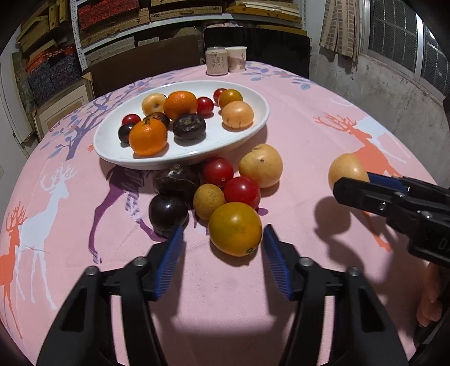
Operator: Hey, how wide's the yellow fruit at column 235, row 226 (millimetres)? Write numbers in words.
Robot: Thirty-seven millimetres
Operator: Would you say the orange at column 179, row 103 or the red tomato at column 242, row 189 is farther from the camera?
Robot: The orange
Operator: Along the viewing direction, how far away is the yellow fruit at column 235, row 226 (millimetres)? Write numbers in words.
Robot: One hundred seven millimetres
